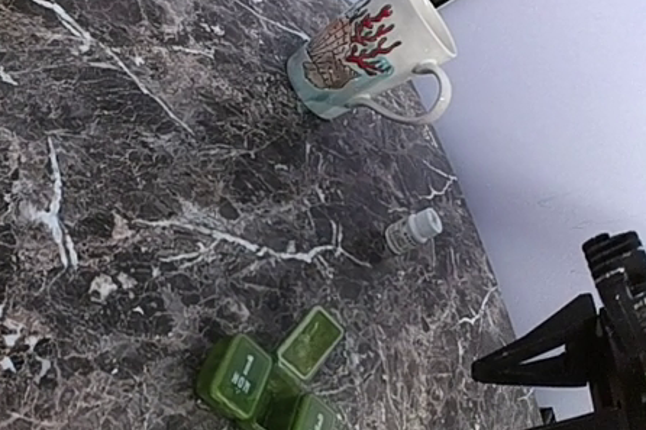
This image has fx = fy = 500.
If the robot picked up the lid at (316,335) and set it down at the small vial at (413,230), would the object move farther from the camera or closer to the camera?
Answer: Farther.
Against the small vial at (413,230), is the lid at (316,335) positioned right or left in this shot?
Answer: Left.
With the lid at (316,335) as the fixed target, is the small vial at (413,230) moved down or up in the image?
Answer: Down.
